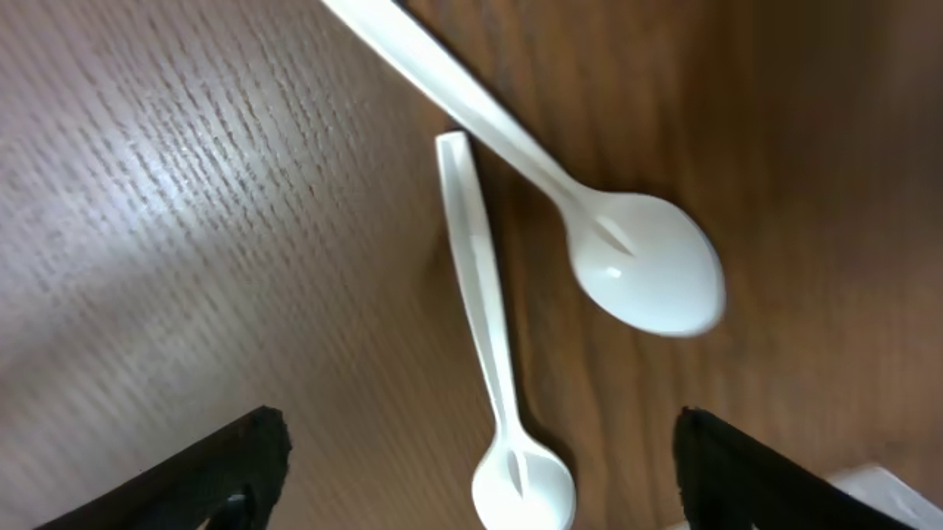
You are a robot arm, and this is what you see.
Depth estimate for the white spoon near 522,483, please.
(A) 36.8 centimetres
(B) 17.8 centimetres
(B)
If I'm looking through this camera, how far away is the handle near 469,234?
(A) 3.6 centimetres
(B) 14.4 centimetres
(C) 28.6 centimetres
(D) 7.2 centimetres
(B)
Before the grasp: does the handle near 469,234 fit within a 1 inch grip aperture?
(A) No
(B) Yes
(B)
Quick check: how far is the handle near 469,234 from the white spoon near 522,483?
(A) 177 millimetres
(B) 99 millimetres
(B)
